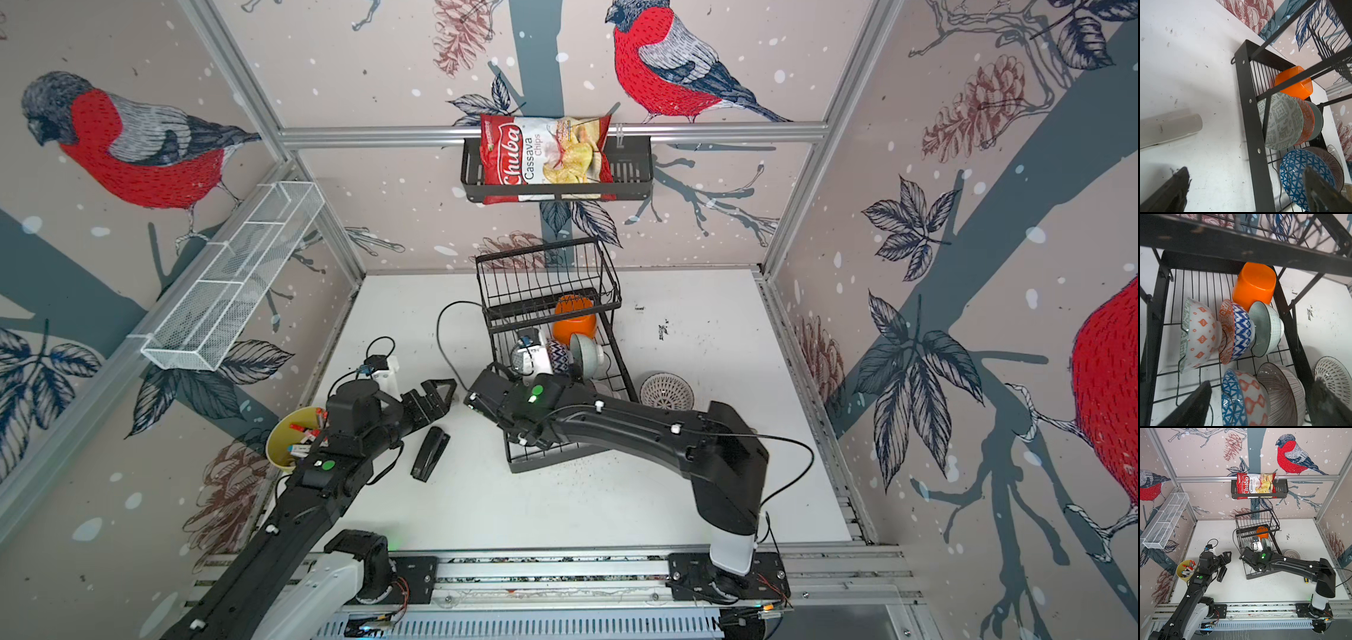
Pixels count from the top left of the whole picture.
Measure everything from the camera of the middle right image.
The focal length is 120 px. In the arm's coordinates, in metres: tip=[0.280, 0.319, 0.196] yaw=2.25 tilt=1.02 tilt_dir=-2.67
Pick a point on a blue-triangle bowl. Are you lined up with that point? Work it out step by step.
Blue-triangle bowl: pixel (1233, 397)
Where the gripper would land, going straight down: (1243, 388)
Error right in the image ≈ -0.011 m
Error up in the image ≈ -0.009 m
Image right, in the arm's axes = (cos(yaw), sin(yaw)) = (cos(2.25), sin(2.25)) = (-0.628, 0.778)
Image up, in the arm's axes = (-sin(yaw), cos(yaw)) = (-0.778, -0.628)
Move = error right × image right + error up × image up = -0.011 × (-0.628, 0.778) + (-0.009) × (-0.778, -0.628) = (0.014, -0.003) m
New position = tip + move = (0.280, 0.319) + (0.014, -0.003) = (0.294, 0.316) m
Distance to move = √(0.014² + (-0.003)²) = 0.014 m
Lined up (within 0.02 m)? 0.014 < 0.02, so yes
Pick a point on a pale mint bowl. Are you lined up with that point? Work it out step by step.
Pale mint bowl: pixel (1268, 329)
Where the gripper would land, going straight down: (1243, 388)
Error right in the image ≈ 0.043 m
Error up in the image ≈ 0.091 m
Image right, in the arm's axes = (cos(yaw), sin(yaw)) = (cos(2.25), sin(2.25)) = (-0.628, 0.778)
Image up, in the arm's axes = (-sin(yaw), cos(yaw)) = (-0.778, -0.628)
Move = error right × image right + error up × image up = 0.043 × (-0.628, 0.778) + 0.091 × (-0.778, -0.628) = (-0.098, -0.024) m
New position = tip + move = (0.280, 0.319) + (-0.098, -0.024) = (0.182, 0.295) m
Distance to move = √((-0.098)² + (-0.024)²) = 0.101 m
Lined up (within 0.02 m)? 0.101 ≥ 0.02, so no
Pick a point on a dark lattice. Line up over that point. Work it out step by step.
Dark lattice: pixel (1332, 379)
Where the gripper would land, going straight down: (1243, 388)
Error right in the image ≈ 0.254 m
Error up in the image ≈ 0.022 m
Image right, in the arm's axes = (cos(yaw), sin(yaw)) = (cos(2.25), sin(2.25)) = (-0.628, 0.778)
Image up, in the arm's axes = (-sin(yaw), cos(yaw)) = (-0.778, -0.628)
Move = error right × image right + error up × image up = 0.254 × (-0.628, 0.778) + 0.022 × (-0.778, -0.628) = (-0.177, 0.184) m
New position = tip + move = (0.280, 0.319) + (-0.177, 0.184) = (0.103, 0.503) m
Distance to move = √((-0.177)² + 0.184²) = 0.255 m
Lined up to begin with (within 0.02 m)? 0.255 ≥ 0.02, so no
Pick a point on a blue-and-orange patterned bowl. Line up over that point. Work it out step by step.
Blue-and-orange patterned bowl: pixel (1239, 331)
Where the gripper would land, going straight down: (1243, 388)
Error right in the image ≈ -0.012 m
Error up in the image ≈ 0.075 m
Image right, in the arm's axes = (cos(yaw), sin(yaw)) = (cos(2.25), sin(2.25)) = (-0.628, 0.778)
Image up, in the arm's axes = (-sin(yaw), cos(yaw)) = (-0.778, -0.628)
Move = error right × image right + error up × image up = -0.012 × (-0.628, 0.778) + 0.075 × (-0.778, -0.628) = (-0.051, -0.056) m
New position = tip + move = (0.280, 0.319) + (-0.051, -0.056) = (0.229, 0.263) m
Distance to move = √((-0.051)² + (-0.056)²) = 0.076 m
Lined up to begin with (within 0.02 m)? 0.076 ≥ 0.02, so no
